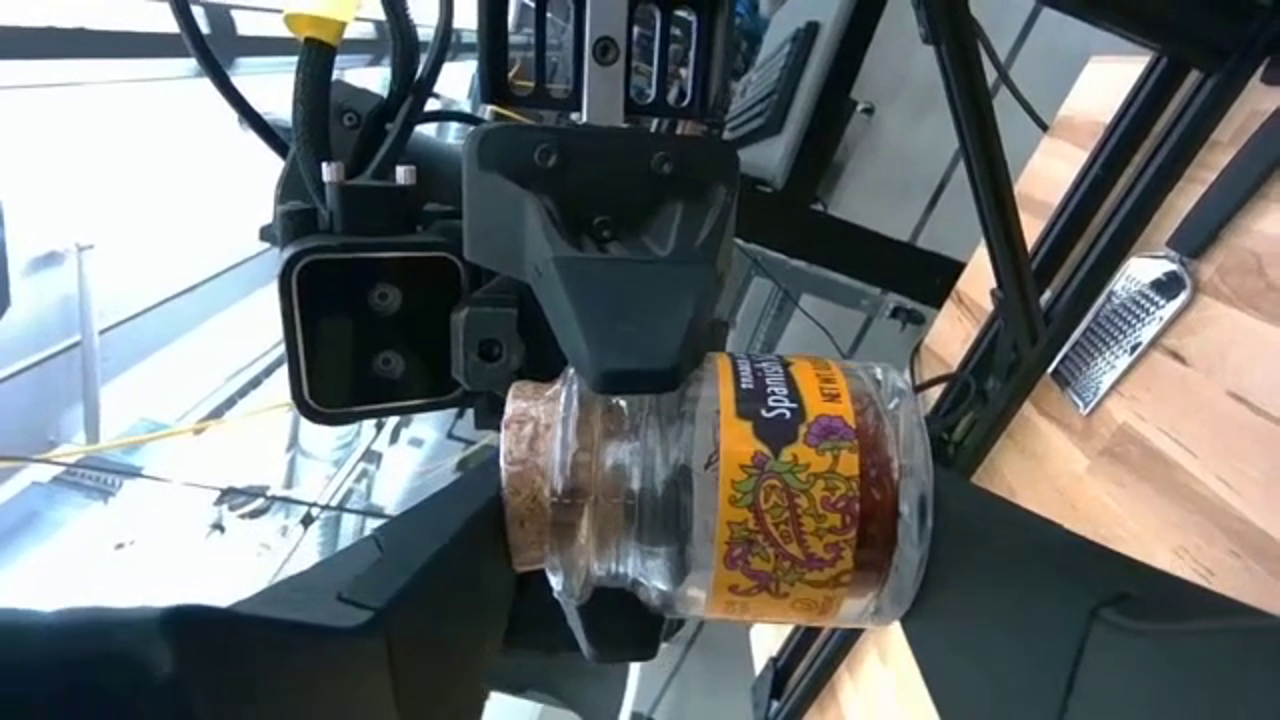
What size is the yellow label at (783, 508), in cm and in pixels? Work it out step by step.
Actual size ≈ 3.7 cm
Opposite edges: (779, 620), (790, 356)
Size in pixels = √((790 − 779)² + (620 − 356)²) = 264 px
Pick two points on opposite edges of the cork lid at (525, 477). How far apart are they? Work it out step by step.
Actual size ≈ 2.7 cm
Opposite edges: (518, 570), (533, 383)
Size in pixels = √((533 − 518)² + (570 − 383)²) = 188 px
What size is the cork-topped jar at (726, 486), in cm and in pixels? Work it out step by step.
Actual size ≈ 5.7 cm
Opposite edges: (502, 475), (931, 497)
Size in pixels = √((931 − 502)² + (497 − 475)²) = 430 px
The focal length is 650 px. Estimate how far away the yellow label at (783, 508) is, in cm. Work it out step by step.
Distance from the camera = focal length × actual size ÷ size in pixels = 650 × 3.7 ÷ 264 = 9.1 cm
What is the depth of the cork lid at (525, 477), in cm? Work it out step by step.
Distance from the camera = focal length × actual size ÷ size in pixels = 650 × 2.7 ÷ 188 = 9.3 cm
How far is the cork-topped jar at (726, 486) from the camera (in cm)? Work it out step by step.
Distance from the camera = focal length × actual size ÷ size in pixels = 650 × 5.7 ÷ 430 = 8.6 cm
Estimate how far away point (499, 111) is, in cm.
16.1
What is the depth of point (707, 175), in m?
0.145
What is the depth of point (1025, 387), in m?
0.513
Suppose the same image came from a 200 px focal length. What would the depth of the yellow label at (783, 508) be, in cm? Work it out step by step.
Distance from the camera = focal length × actual size ÷ size in pixels = 200 × 3.7 ÷ 264 = 2.8 cm
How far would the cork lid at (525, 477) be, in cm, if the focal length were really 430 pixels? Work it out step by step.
Distance from the camera = focal length × actual size ÷ size in pixels = 430 × 2.7 ÷ 188 = 6.2 cm
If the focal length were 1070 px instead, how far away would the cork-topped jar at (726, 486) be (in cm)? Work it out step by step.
Distance from the camera = focal length × actual size ÷ size in pixels = 1070 × 5.7 ÷ 430 = 14.2 cm
